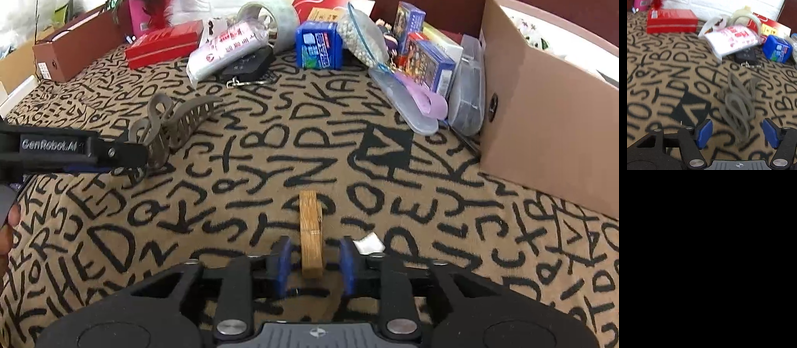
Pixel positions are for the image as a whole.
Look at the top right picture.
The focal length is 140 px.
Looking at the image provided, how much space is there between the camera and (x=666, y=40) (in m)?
0.305

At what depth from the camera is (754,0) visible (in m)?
0.399

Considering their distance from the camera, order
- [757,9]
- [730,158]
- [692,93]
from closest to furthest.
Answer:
[730,158] < [692,93] < [757,9]

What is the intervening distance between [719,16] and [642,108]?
26.0 cm

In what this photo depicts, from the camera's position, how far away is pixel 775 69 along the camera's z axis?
1.011 ft

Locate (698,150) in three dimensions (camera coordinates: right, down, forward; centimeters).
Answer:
(-0.9, 3.6, 7.3)

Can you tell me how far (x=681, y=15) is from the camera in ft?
1.139

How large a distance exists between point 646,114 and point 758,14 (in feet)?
1.363

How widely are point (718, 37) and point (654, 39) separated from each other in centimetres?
15.2

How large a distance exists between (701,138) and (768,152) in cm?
11.4

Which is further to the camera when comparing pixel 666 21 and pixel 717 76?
pixel 666 21

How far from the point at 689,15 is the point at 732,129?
318 mm

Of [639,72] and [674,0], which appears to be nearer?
[639,72]

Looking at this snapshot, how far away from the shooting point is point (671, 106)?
0.188 meters

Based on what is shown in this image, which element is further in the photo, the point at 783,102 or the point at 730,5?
the point at 730,5

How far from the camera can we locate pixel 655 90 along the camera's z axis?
0.202m

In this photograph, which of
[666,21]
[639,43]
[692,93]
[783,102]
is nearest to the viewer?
[692,93]

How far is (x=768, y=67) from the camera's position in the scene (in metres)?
0.308

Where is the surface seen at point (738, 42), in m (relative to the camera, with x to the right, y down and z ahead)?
(0.051, -0.088, 0.278)

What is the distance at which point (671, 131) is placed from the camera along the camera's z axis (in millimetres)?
162

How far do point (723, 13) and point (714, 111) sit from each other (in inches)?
15.45

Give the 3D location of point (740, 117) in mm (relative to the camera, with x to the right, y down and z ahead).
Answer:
(38, 45, 188)

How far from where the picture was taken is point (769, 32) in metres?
0.381
